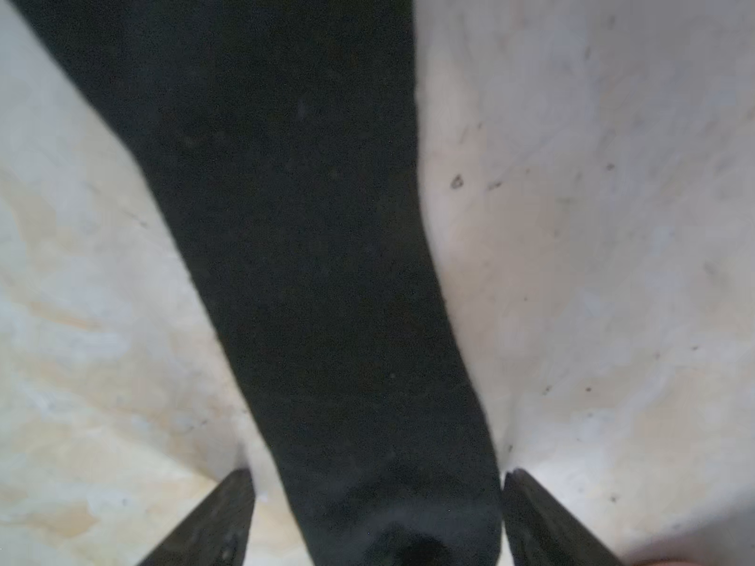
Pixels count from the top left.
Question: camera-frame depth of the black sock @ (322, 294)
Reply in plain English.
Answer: Roughly 6.8 cm.

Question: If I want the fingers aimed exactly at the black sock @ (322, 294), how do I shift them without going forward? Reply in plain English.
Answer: Just 1.0 cm left and 5.8 cm up.

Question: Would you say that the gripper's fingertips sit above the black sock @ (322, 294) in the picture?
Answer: No.

